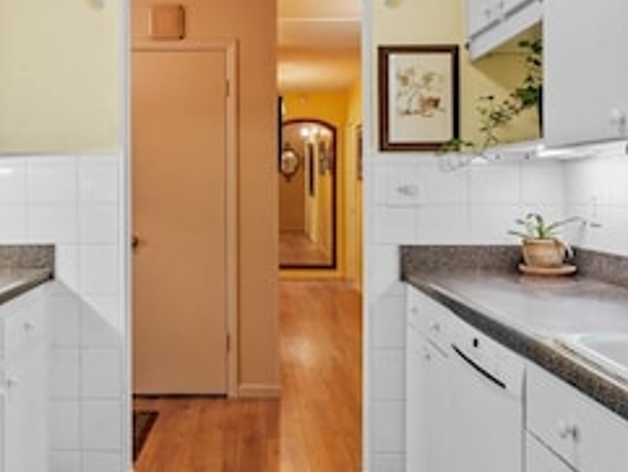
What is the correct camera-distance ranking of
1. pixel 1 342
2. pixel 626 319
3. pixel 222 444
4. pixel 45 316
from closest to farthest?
pixel 626 319 < pixel 1 342 < pixel 45 316 < pixel 222 444

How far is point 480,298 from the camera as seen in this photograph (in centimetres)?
221

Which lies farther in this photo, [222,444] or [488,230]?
[222,444]

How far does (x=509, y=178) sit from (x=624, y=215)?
0.59 metres

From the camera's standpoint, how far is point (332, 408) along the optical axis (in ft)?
14.4

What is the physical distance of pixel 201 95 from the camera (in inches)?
175

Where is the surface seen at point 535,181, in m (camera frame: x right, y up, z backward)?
(0.83, 0.21, -3.05)

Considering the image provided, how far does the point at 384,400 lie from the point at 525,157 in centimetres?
106

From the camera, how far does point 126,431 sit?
3033 mm

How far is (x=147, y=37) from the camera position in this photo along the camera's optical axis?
4381 mm

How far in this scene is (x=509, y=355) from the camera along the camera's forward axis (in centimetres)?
183

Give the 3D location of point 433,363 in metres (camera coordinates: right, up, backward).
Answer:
(0.38, -0.41, -2.60)

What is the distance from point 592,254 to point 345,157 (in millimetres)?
7533

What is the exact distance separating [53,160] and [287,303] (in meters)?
5.47

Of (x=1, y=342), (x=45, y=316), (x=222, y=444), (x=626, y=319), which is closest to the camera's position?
(x=626, y=319)

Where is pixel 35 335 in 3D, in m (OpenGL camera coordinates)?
(-1.00, -0.35, -2.71)

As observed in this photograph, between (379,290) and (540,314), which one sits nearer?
(540,314)

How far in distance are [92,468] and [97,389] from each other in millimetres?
303

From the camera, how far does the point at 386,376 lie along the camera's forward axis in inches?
121

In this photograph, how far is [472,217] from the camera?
306 cm

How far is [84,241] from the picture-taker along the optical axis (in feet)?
9.76

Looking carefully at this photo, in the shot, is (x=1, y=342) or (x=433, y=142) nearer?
(x=1, y=342)

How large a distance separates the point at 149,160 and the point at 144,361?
3.81 ft
